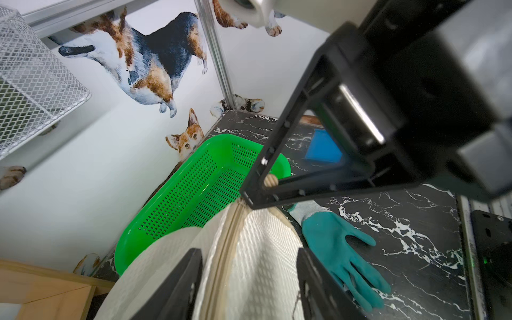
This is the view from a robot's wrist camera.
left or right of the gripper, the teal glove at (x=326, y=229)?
Right, I think.
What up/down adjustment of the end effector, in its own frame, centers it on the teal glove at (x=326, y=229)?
It's 230 millimetres down.
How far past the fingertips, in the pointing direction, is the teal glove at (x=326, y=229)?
Something like 227 millimetres.
